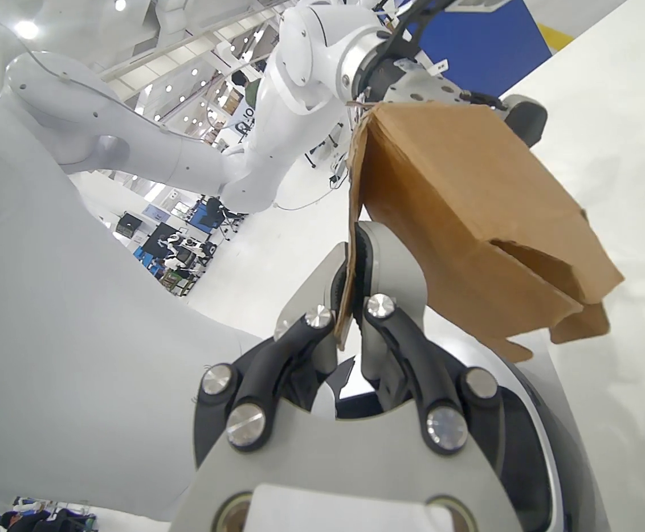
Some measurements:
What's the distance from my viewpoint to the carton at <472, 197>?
I'd estimate 10 cm.
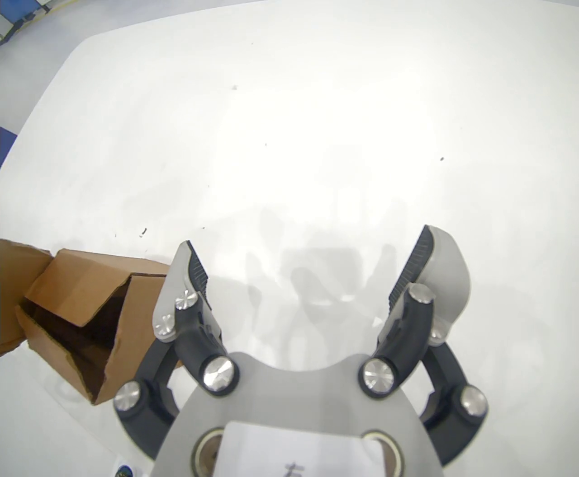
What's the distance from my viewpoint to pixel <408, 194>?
I'd estimate 19 cm.
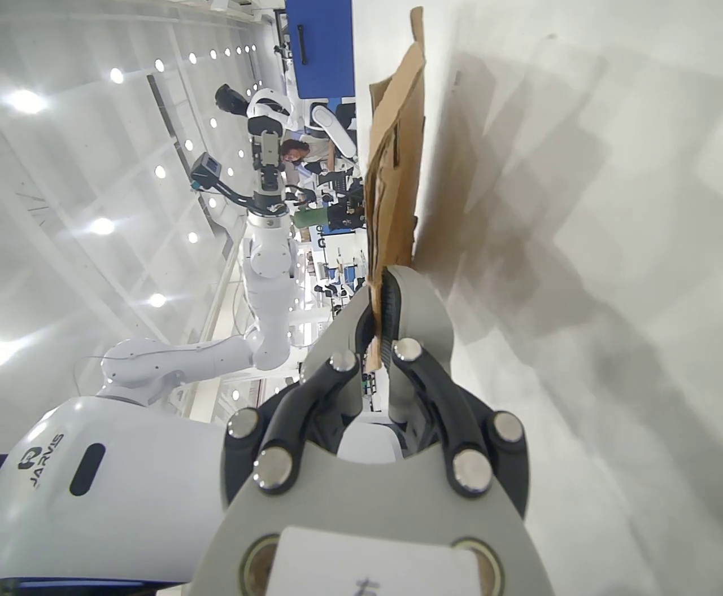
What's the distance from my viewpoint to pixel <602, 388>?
I'd estimate 9 cm.
